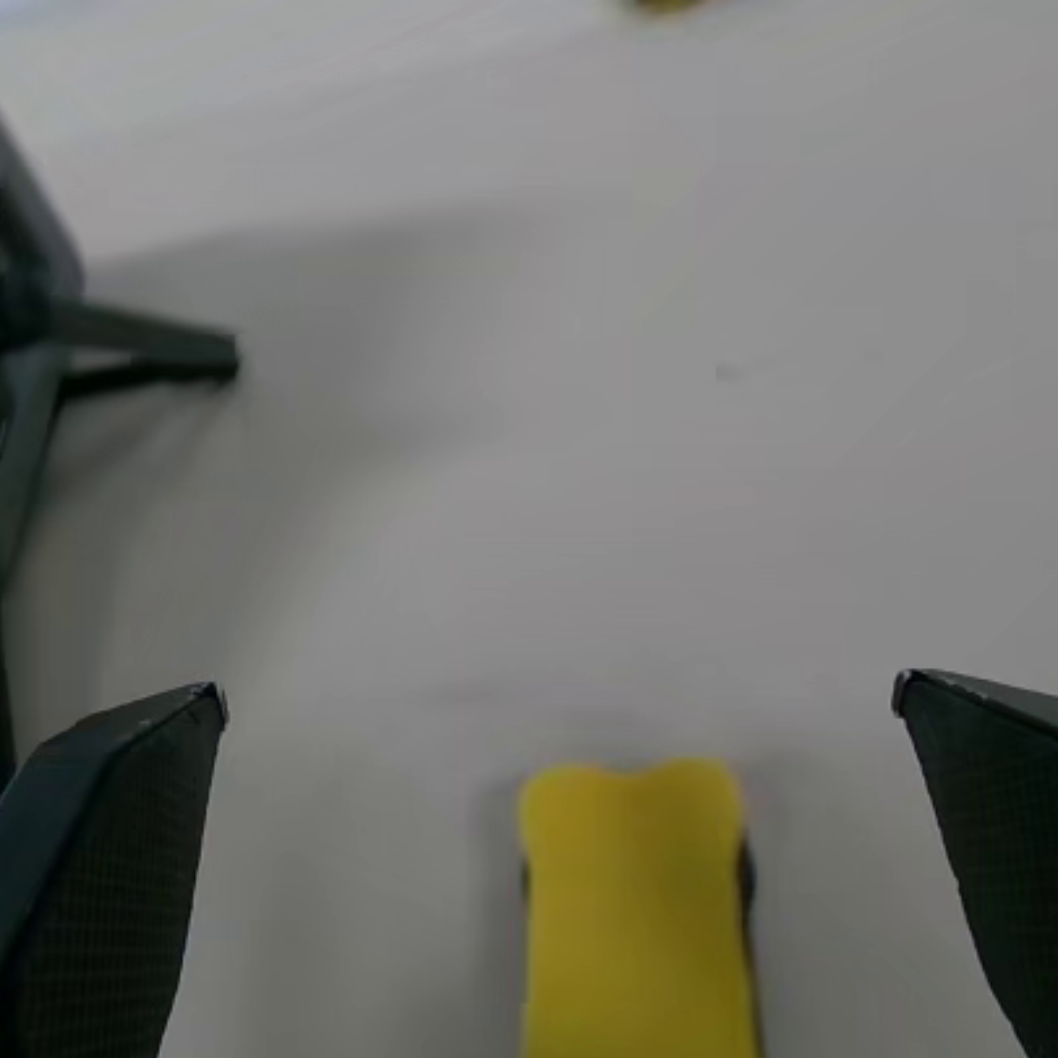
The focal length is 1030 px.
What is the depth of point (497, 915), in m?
0.181
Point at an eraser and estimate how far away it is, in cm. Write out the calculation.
Location: (646, 1022)
Endpoints: (523, 1005), (758, 1005)
Size in pixels = 758 − 523 = 235 px
Physical size ≈ 3.5 cm
Distance = focal length × physical size ÷ size in pixels = 1030 × 3.5 ÷ 235 = 15.3 cm
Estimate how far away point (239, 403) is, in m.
0.273
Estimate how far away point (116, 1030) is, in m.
0.073
